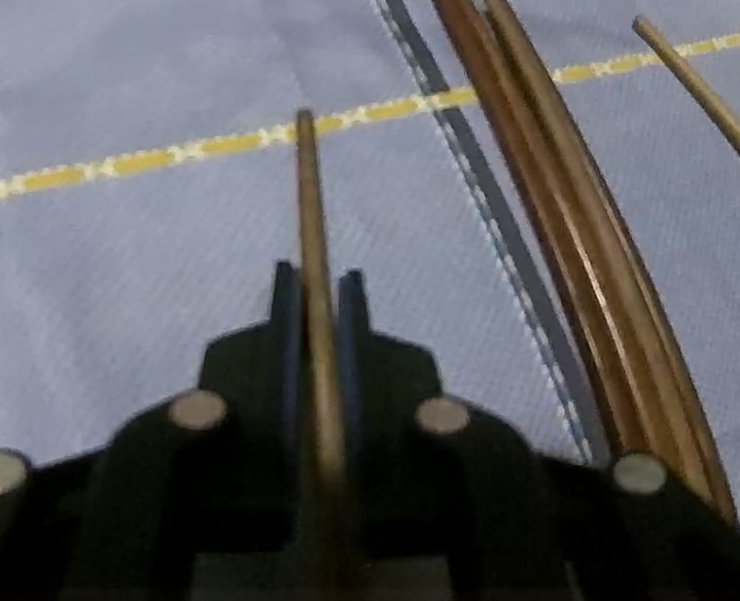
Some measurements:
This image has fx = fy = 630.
How far is pixel 513,473 from where the picture was taken?
=> Roughly 7.3 cm from the viewpoint.
depth from camera for pixel 203,188
=> About 13.3 cm.
depth from camera for pixel 57,85
=> About 13.2 cm.
What's the distance from my viewpoint to pixel 582,306?
=> Approximately 14.1 cm.
what depth is pixel 374,280 at
=> 13.4 cm from the camera.
